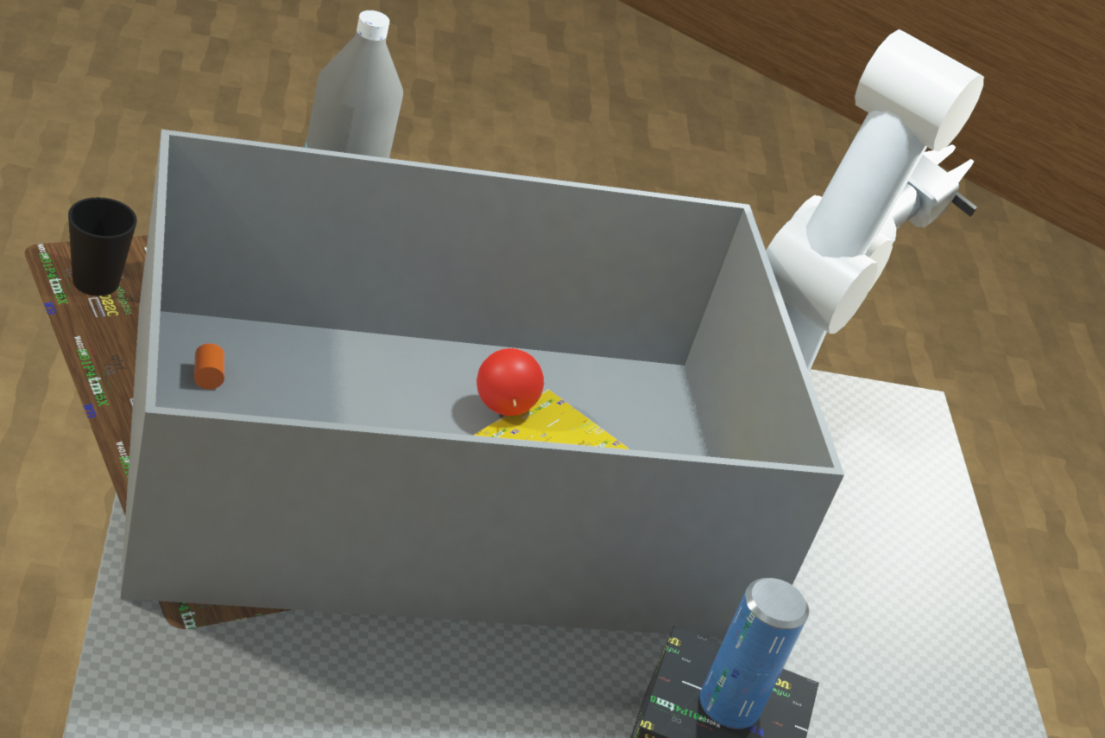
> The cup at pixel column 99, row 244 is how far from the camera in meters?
1.81 m
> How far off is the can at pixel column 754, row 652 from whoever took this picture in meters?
1.44 m
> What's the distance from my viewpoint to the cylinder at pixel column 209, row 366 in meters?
1.78 m
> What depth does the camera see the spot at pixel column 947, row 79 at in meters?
1.75 m
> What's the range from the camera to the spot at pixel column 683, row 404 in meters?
1.96 m
